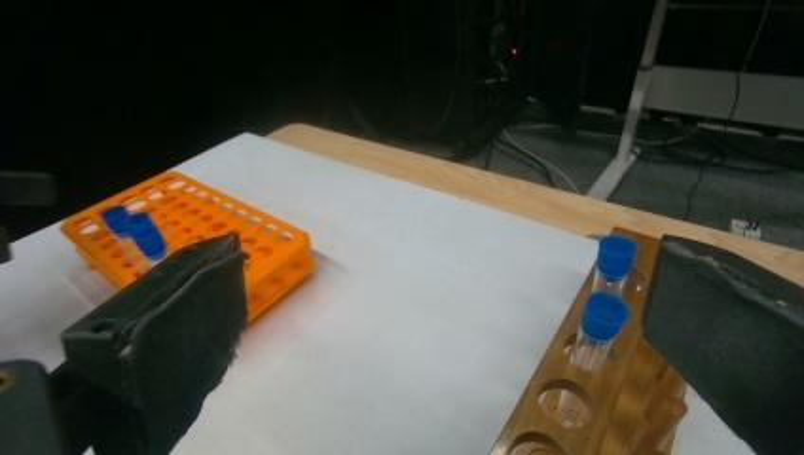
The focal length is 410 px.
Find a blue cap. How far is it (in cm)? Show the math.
Location: (607, 313)
Edges: (598, 340), (611, 295)
Size in the image = √((611 − 598)² + (340 − 295)²) = 47 px
Physical size ≈ 1.9 cm
Distance = focal length × physical size ÷ size in the image = 410 × 1.9 ÷ 47 = 16.6 cm
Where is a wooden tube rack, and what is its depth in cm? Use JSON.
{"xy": [626, 399], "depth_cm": 17.9}
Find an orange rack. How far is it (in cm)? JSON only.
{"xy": [196, 213], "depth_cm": 40.4}
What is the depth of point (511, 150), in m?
1.841
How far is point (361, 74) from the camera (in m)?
1.617
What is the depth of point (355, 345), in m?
0.315
